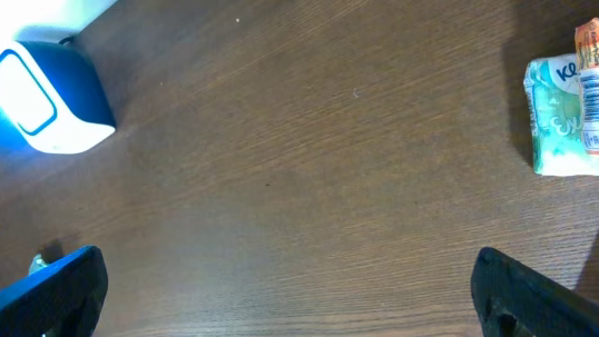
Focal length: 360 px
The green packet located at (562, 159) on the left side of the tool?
Nope
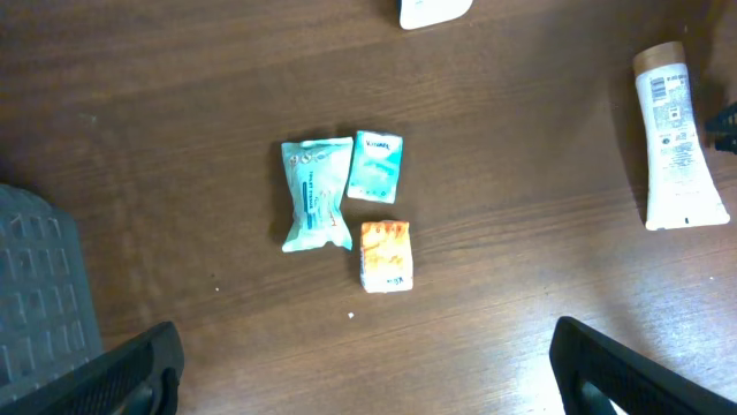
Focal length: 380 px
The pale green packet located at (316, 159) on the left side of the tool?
Yep
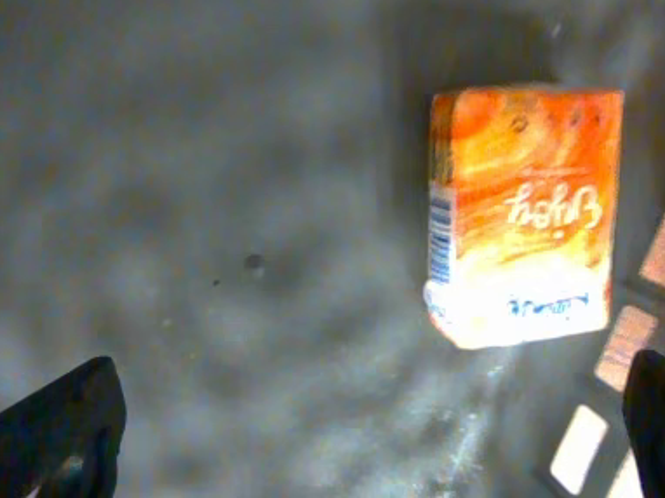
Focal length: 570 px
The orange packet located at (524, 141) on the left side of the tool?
Nope
